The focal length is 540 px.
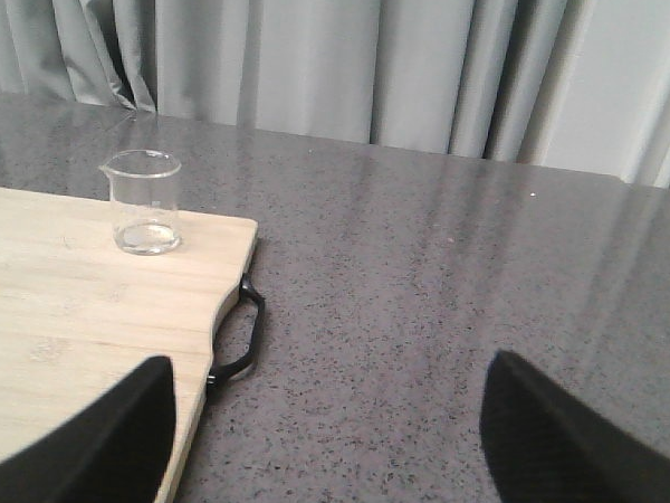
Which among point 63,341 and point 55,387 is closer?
point 55,387

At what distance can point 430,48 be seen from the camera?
70.5cm

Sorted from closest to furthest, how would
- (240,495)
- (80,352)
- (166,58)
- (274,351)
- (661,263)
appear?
(240,495) < (80,352) < (274,351) < (661,263) < (166,58)

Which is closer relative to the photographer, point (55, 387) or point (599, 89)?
point (55, 387)

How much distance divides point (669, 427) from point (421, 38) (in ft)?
1.77

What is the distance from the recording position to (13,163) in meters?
0.54

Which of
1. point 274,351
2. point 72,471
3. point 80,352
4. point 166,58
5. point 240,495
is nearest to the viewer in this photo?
point 72,471

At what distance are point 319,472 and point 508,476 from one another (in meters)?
0.18

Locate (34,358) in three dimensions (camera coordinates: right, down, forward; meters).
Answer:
(-0.153, 0.054, 0.282)

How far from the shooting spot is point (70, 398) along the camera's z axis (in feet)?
0.86

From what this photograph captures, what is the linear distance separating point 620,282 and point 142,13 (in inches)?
24.56

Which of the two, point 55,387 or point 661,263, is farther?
point 661,263

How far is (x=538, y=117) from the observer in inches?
29.57

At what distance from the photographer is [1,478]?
71 mm

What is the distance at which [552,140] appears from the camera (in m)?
0.74

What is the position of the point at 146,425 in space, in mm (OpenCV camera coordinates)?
(-33, 30, 96)

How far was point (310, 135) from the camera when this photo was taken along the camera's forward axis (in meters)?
0.76

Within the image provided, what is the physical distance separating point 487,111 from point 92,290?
1.902ft

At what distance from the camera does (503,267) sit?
481 mm

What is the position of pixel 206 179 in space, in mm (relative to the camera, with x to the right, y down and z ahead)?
(-135, -75, 571)

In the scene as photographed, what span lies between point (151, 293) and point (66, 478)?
11.26 inches

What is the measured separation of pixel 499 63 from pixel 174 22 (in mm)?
420

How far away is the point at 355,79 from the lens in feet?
2.37
